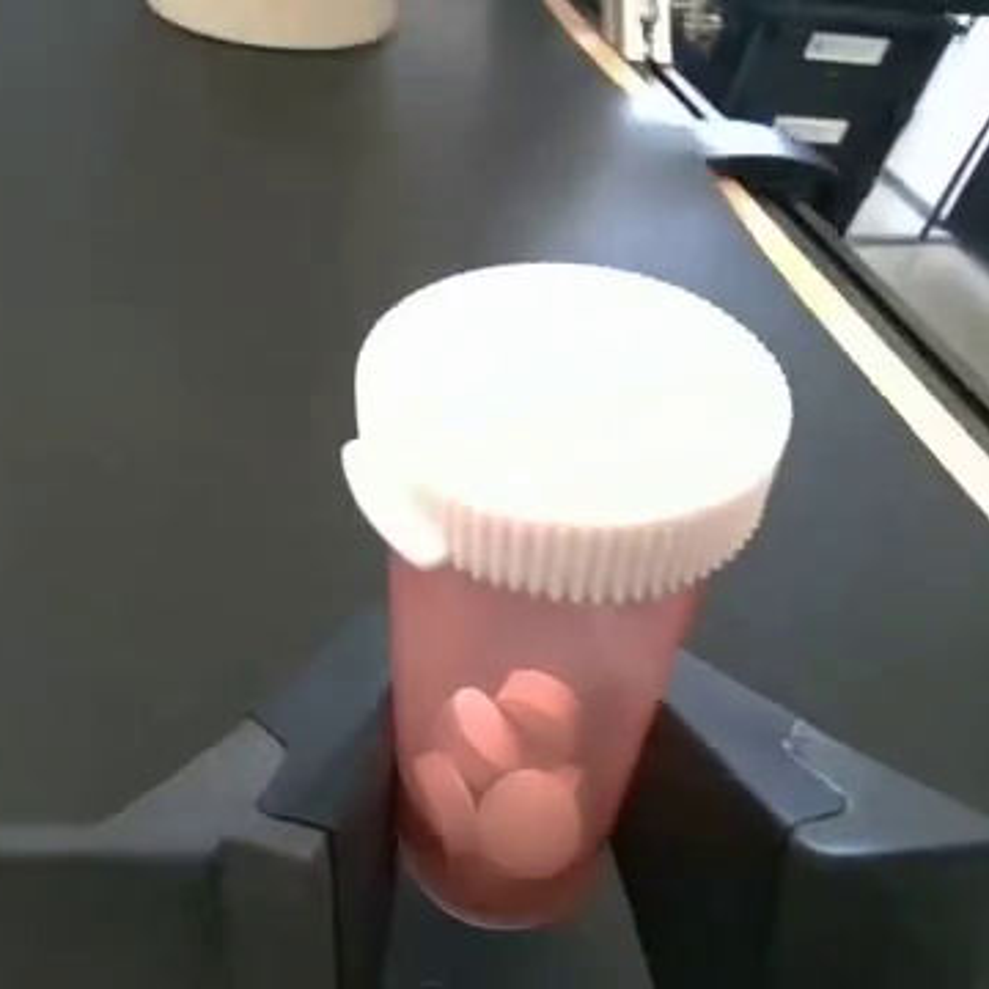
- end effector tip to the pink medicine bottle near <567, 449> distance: 6.1 centimeters.
